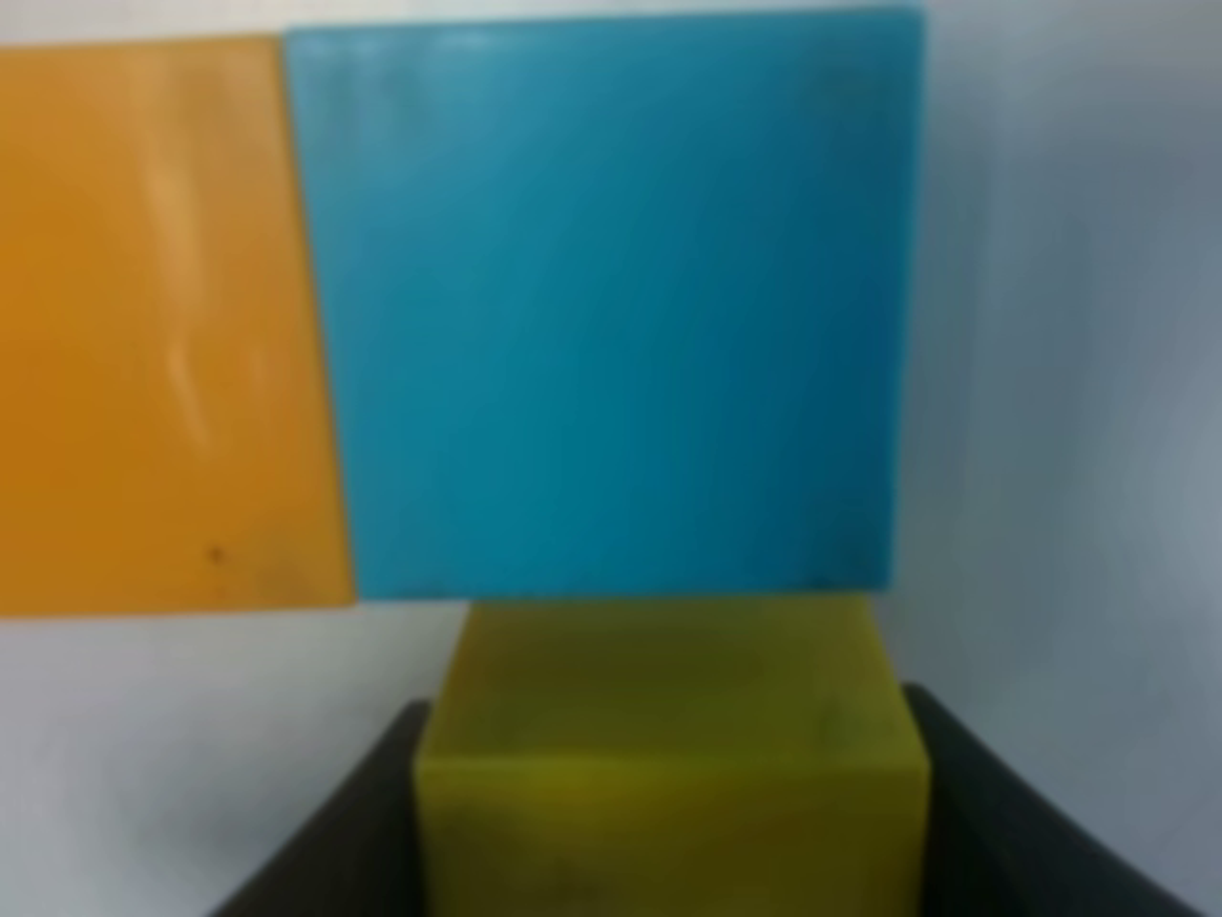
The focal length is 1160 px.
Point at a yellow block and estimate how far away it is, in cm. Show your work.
Location: (669, 763)
Edge pixels: (417, 757), (925, 757)
Size in pixels = 925 − 417 = 508 px
Physical size ≈ 4.3 cm
Depth = focal length × physical size ÷ size in pixels = 1160 × 4.3 ÷ 508 = 9.8 cm
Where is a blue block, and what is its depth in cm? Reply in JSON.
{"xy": [611, 304], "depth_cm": 8.1}
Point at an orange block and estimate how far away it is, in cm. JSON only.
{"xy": [165, 323], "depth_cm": 8.3}
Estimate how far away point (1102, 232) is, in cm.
13.1
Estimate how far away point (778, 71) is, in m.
0.075
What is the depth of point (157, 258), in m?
0.081
